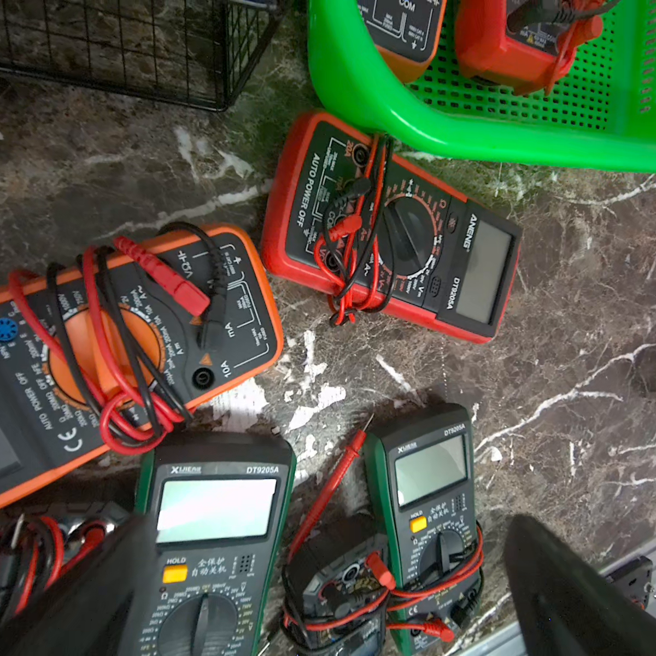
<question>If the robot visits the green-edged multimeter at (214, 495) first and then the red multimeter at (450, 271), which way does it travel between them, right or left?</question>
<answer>right</answer>
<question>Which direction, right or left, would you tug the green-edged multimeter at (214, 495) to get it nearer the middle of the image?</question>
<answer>right</answer>
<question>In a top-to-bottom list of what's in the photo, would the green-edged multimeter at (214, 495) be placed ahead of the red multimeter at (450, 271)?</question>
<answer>no</answer>
